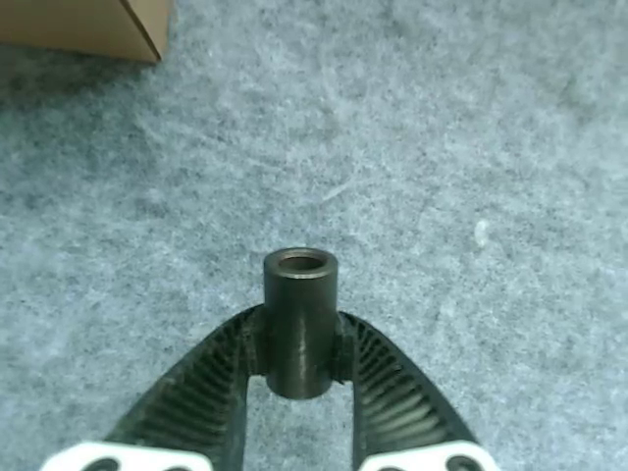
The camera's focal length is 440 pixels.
The range from the camera to the box @ (88, 25) is 5 inches.
In terms of distance to the camera, between the dark sleeve @ (299, 324) and the spot at pixel (28, 51) the larger belongs to the spot at pixel (28, 51).
The photo places the spot at pixel (481, 269) at a depth of 6 inches.
